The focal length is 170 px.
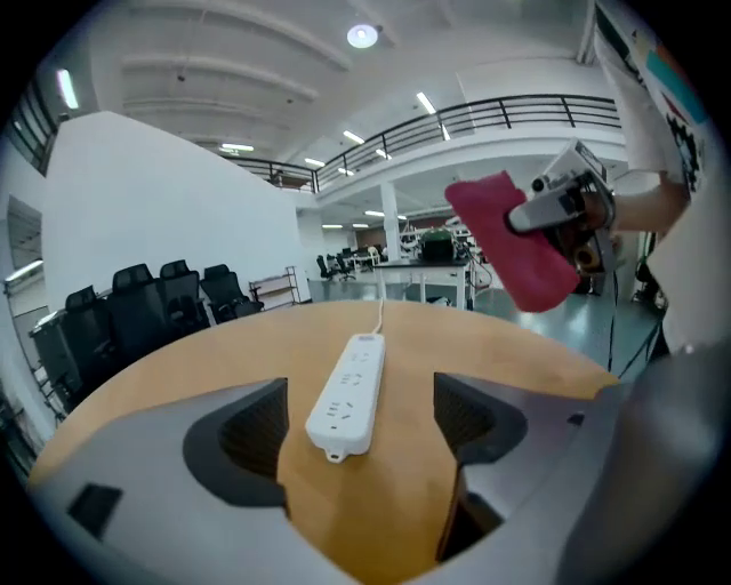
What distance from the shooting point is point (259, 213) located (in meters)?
2.389

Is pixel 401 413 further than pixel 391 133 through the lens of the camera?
No

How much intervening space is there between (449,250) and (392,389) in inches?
54.74

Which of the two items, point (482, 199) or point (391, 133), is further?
point (391, 133)

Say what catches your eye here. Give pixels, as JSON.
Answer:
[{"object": "big white wall", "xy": [150, 193]}, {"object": "white plastic power strip", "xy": [350, 393]}]

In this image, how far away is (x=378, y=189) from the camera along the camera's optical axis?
161.55 inches

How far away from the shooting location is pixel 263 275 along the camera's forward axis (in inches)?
97.12

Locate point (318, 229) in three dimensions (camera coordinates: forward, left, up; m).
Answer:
(5.616, 1.573, 2.181)

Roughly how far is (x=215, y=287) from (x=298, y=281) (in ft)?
4.559

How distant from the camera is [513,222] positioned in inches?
4.94

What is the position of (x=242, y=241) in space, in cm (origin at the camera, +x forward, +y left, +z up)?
(218.4, 178.3, 75.1)

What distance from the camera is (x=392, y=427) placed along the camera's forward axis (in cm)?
14.9

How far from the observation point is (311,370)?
252mm

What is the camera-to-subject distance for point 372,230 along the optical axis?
5.867 m

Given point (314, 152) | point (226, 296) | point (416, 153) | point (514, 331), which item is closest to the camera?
point (514, 331)

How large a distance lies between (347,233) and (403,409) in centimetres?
632.6

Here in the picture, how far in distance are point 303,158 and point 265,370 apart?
277.29 inches

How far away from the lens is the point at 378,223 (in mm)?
5772
